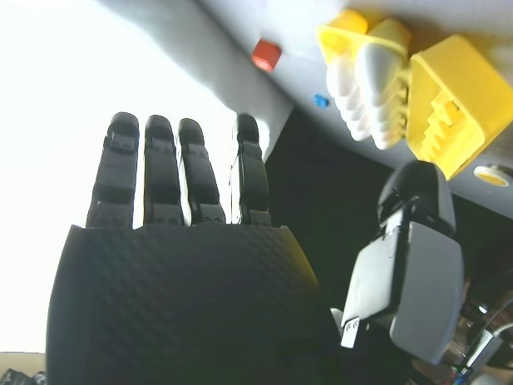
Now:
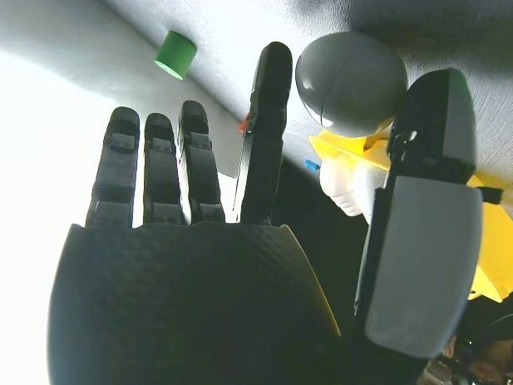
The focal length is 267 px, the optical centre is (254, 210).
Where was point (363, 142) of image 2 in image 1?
[366, 25]
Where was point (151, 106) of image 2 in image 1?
[169, 37]
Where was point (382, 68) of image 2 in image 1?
out of view
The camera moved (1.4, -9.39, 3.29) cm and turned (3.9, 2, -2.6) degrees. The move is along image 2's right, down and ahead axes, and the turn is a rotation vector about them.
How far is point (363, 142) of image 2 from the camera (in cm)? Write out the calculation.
Match in image 1: (366, 25)
Lens distortion: too large to triangulate
Estimated depth ~ 21.9 cm
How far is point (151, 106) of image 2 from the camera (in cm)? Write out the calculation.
Match in image 1: (169, 37)
Lens distortion: too large to triangulate
Estimated depth ~ 37.3 cm
